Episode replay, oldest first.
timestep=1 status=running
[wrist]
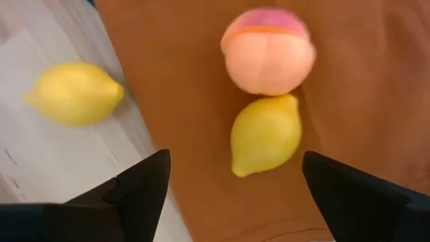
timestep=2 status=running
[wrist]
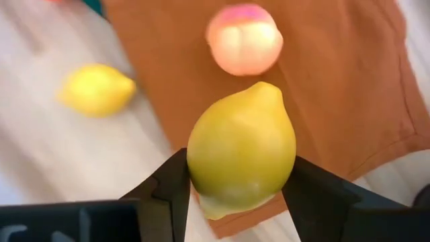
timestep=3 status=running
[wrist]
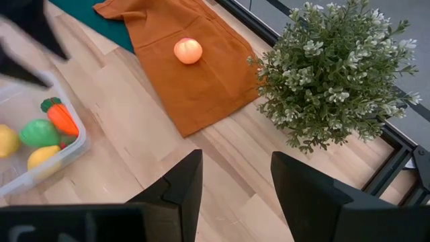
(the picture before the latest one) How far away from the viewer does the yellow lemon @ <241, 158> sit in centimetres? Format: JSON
{"answer_cm": 7.7}

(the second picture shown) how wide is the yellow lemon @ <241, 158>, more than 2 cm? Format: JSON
{"answer": true}

